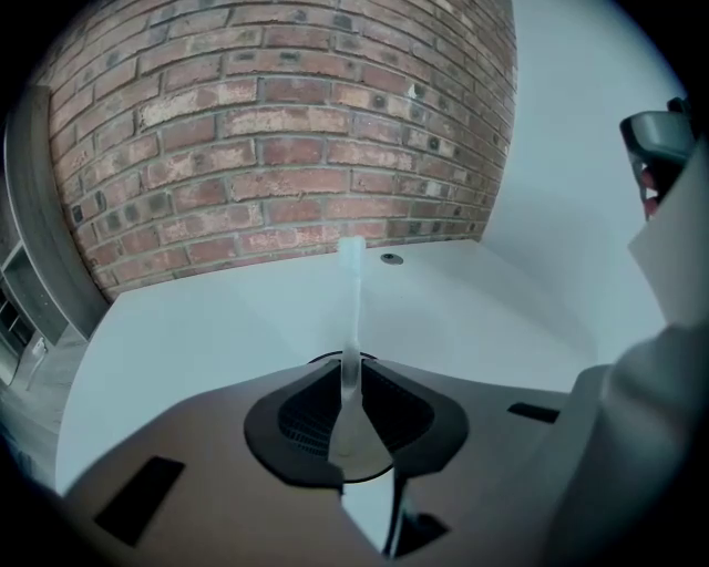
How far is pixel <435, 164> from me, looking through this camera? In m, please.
0.371
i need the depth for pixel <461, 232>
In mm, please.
581
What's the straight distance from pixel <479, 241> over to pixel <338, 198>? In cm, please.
70.5
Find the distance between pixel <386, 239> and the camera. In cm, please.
46.6
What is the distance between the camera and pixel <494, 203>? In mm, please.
558
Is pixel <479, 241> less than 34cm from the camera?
Nope
